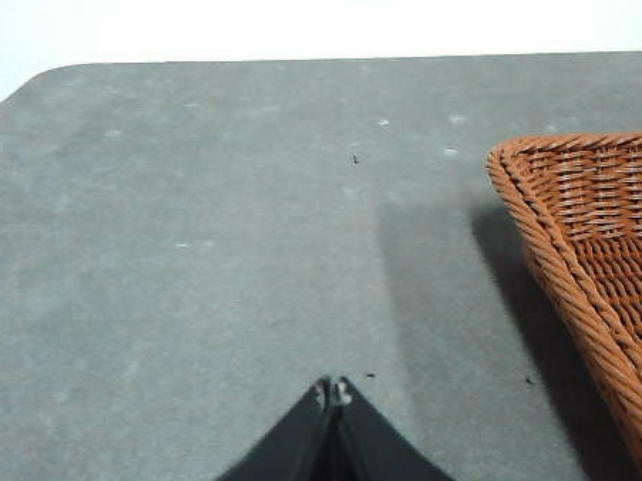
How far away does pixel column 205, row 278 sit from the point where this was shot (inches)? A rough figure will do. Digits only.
15
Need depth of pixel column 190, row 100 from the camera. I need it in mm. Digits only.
648
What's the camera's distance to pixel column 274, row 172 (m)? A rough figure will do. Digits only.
0.50
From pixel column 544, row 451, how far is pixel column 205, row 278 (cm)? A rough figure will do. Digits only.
21
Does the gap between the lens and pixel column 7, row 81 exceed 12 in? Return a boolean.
true
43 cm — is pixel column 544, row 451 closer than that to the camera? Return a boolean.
true
